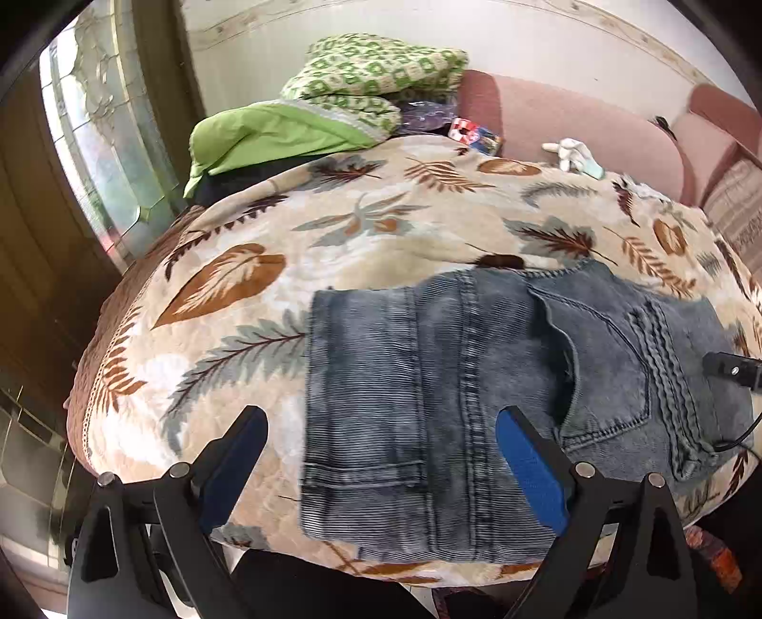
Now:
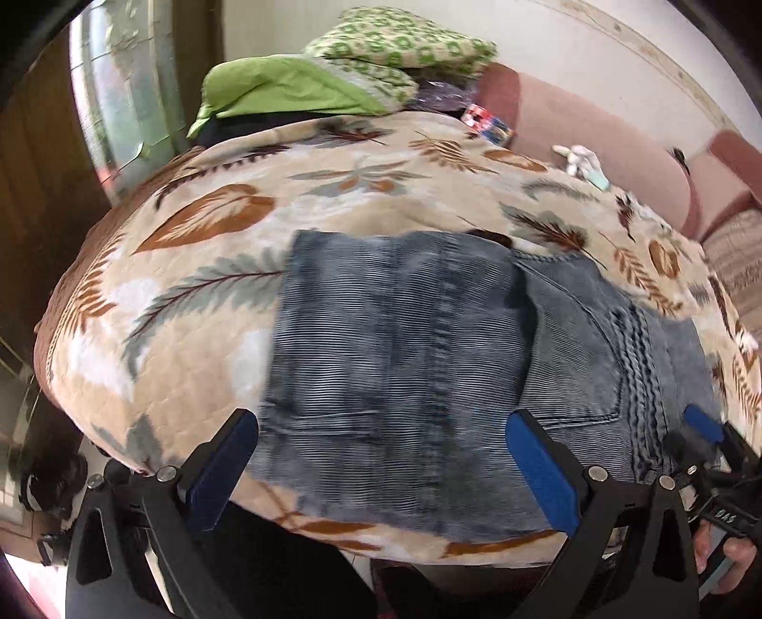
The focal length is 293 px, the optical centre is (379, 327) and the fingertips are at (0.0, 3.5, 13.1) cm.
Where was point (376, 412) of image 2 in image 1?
[421, 462]
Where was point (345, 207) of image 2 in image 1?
[354, 256]
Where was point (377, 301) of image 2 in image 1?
[404, 356]
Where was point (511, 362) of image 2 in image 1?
[540, 391]
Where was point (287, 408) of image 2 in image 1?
[331, 466]
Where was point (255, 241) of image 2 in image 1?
[272, 304]
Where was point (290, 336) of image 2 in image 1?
[324, 398]
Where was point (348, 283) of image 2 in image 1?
[373, 341]
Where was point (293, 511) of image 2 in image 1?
[353, 559]
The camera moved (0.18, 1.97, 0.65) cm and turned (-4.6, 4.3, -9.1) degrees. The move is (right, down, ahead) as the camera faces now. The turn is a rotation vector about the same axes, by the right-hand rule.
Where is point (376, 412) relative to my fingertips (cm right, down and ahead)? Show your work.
Match in image 1: (421, 462)
Lens distortion: too large to triangulate
Depth ≈ 14.3 cm
Right of the camera ≈ -0.1 cm
Down from the camera ≈ 4.3 cm
Offset = (right, down, depth) − fingertips = (-0.1, 4.3, 14.3) − (0.0, 3.5, 13.1) = (-0.1, 0.8, 1.2) cm
Between the fingers? maybe
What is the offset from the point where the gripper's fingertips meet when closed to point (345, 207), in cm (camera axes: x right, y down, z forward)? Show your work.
Match in image 1: (354, 256)
Lens distortion: too large to triangulate
Depth ≈ 26.8 cm
Right of the camera ≈ -3.4 cm
Down from the camera ≈ -11.8 cm
Offset = (right, down, depth) − fingertips = (-3.4, -11.8, 26.8) − (0.0, 3.5, 13.1) = (-3.4, -15.3, 13.7) cm
Between the fingers? no
